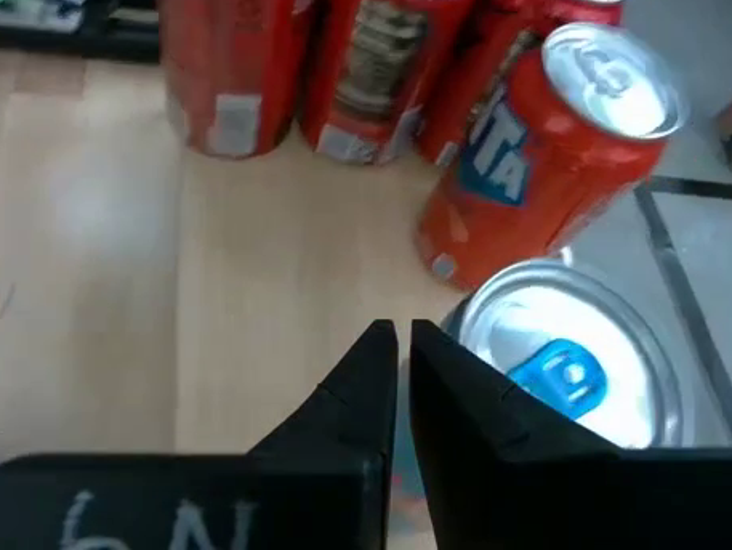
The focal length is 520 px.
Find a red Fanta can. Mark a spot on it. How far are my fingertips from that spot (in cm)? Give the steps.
Where the fingertips would meet: at (411, 345), depth ≈ 10.9 cm
Red Fanta can: at (585, 111), depth ≈ 17.0 cm
Ahead = object depth − fingertip depth = 17.0 − 10.9 = 6.1 cm
Right of the fingertips ≈ 6.3 cm
Down from the fingertips ≈ -6.6 cm
Straight-line distance = √(ahead² + right² + down²) = √(6.1² + 6.3² + (-6.6)²) = 11.0 cm
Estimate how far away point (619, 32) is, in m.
0.196
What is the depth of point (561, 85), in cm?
17.3
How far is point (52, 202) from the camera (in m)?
0.284
